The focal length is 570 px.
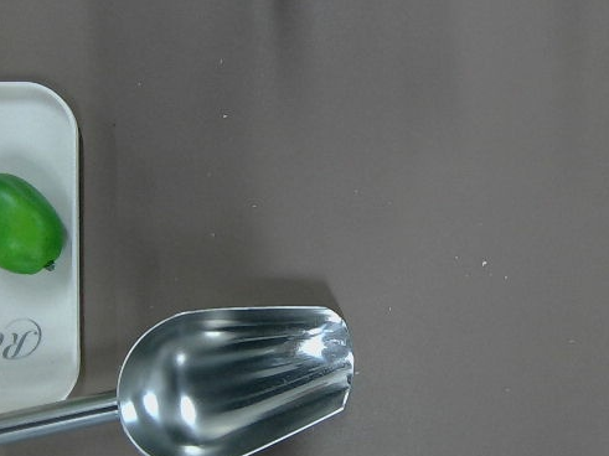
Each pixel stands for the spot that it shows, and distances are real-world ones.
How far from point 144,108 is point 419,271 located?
0.708 feet

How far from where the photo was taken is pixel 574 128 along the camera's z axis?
1.232 feet

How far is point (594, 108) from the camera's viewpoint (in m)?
0.374

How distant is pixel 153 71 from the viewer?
0.387 metres

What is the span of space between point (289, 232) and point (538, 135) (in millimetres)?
180

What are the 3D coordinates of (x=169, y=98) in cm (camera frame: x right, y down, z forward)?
(-9.1, -8.7, 38.7)

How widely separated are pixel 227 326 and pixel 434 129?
0.188 m

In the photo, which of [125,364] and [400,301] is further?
[400,301]

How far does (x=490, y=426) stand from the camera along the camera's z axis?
0.388 metres

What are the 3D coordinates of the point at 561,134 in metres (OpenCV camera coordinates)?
(0.173, -0.063, 0.376)

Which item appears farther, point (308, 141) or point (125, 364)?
point (308, 141)

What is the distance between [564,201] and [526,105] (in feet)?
0.228

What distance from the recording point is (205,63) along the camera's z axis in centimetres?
38.5

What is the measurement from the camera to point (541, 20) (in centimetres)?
37.3

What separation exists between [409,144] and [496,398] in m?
0.182

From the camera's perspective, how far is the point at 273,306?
37.3cm

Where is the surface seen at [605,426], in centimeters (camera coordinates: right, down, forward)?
(20.5, 13.6, 38.5)

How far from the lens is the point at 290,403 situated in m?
0.375

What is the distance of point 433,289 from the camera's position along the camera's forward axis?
38.6cm

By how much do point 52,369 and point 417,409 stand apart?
24.7 cm

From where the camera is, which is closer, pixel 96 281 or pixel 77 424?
pixel 77 424
